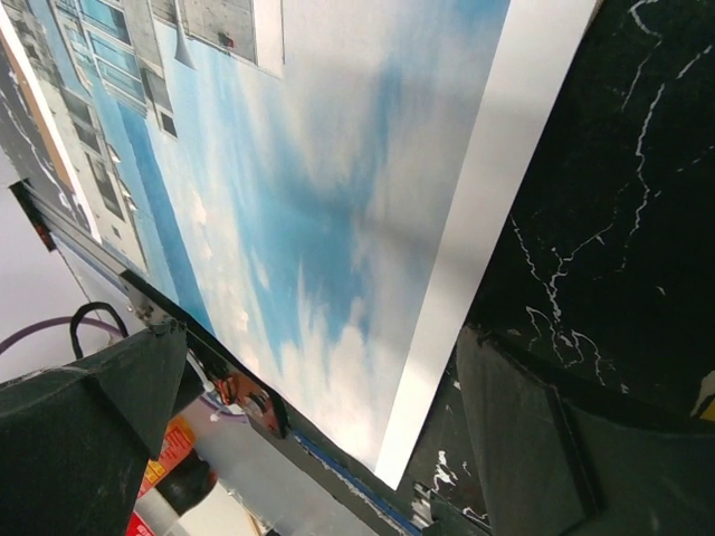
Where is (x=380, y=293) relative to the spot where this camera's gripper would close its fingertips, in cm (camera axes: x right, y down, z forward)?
(2.0, -1.0, 2.3)

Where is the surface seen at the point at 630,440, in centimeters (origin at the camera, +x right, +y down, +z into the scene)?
(3.5, 2.2, 6.2)

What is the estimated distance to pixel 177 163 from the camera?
0.723 ft

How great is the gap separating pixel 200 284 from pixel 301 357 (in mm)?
87

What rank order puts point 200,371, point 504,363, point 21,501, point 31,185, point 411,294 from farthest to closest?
point 31,185
point 200,371
point 411,294
point 504,363
point 21,501

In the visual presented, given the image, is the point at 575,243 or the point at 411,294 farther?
the point at 411,294

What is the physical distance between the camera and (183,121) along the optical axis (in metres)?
0.194

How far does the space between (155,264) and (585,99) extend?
304 mm

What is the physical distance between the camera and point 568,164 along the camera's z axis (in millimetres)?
104

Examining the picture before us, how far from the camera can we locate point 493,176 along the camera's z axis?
0.117 m

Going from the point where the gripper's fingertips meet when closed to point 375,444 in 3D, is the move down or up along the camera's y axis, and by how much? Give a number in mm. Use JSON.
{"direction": "down", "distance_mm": 72}

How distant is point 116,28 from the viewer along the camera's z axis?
185 millimetres

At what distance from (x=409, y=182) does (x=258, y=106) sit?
0.059 meters

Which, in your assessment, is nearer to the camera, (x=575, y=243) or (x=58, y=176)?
(x=575, y=243)

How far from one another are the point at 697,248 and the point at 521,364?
41mm

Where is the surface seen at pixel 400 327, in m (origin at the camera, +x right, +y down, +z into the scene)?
(0.015, 0.022, 0.176)

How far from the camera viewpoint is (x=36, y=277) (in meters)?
0.566

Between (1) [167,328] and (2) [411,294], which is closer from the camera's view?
(1) [167,328]

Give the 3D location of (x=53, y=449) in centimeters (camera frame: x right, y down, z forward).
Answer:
(-5.1, 3.0, 7.8)

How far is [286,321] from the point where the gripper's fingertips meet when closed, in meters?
0.093

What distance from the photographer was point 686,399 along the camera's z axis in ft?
0.385

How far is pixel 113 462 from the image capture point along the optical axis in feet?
0.323

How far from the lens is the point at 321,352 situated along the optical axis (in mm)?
231

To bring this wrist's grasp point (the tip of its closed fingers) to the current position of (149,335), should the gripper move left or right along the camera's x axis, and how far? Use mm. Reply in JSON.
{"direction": "left", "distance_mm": 42}

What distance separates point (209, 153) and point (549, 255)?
0.138 meters

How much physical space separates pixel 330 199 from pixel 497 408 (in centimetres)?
8.5

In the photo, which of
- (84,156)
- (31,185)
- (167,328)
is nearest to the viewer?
(167,328)
